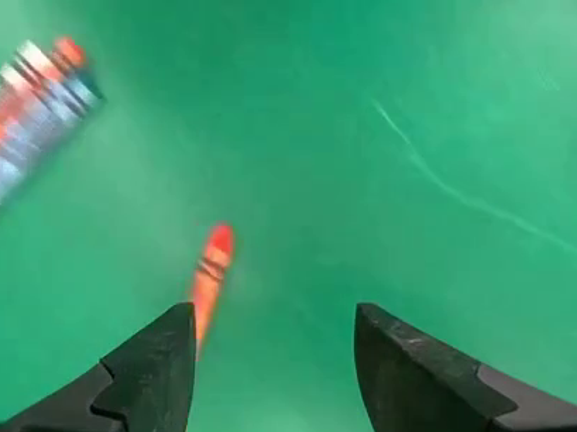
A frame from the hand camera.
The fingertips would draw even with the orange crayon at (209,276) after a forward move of 7 cm.
